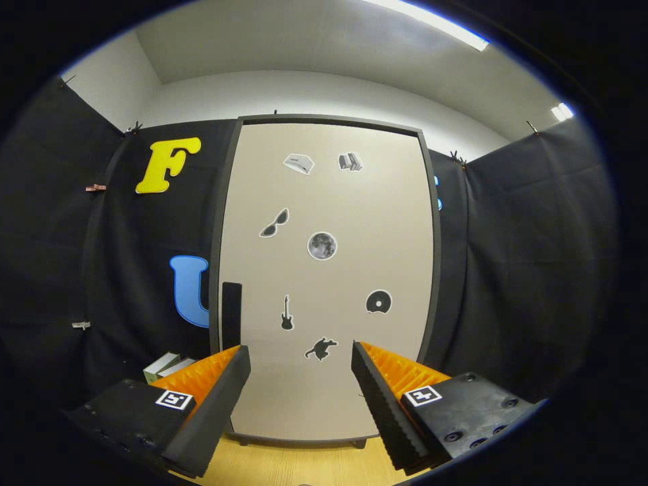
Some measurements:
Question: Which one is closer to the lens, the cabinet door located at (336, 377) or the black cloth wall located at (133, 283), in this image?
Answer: the cabinet door

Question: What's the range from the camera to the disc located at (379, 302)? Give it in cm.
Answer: 32.2 cm

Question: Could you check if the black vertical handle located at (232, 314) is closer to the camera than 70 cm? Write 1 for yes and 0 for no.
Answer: 1

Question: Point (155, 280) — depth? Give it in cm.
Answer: 65.1 cm

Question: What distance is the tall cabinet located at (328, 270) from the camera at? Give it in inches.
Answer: 12.9 in

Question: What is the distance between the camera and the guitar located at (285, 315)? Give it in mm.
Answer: 314 mm

